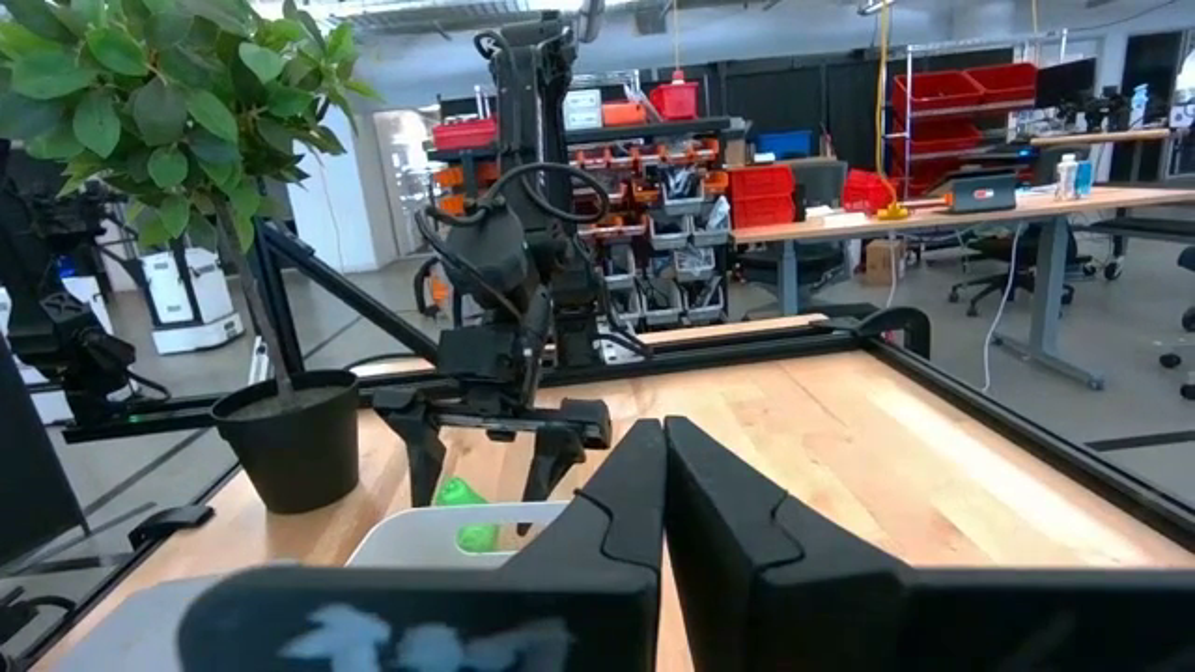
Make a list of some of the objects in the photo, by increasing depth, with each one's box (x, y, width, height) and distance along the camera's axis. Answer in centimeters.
- potted plant: [0, 0, 375, 513], 34.3 cm
- red storage bin: [648, 71, 50, 50], 188.9 cm
- plastic bottle: [1055, 153, 22, 47], 195.2 cm
- red storage bin: [728, 164, 67, 36], 197.6 cm
- red storage bin: [732, 194, 63, 36], 199.3 cm
- red storage bin: [842, 170, 51, 47], 202.3 cm
- office chair: [949, 146, 143, 171], 225.9 cm
- office chair: [738, 157, 110, 136], 231.5 cm
- cardboard box: [861, 239, 45, 47], 291.2 cm
- computer monitor: [1034, 58, 62, 50], 292.7 cm
- red storage bin: [965, 63, 73, 42], 300.4 cm
- red storage bin: [891, 71, 91, 47], 306.9 cm
- red storage bin: [889, 119, 93, 43], 309.9 cm
- blue storage bin: [756, 131, 58, 28], 322.1 cm

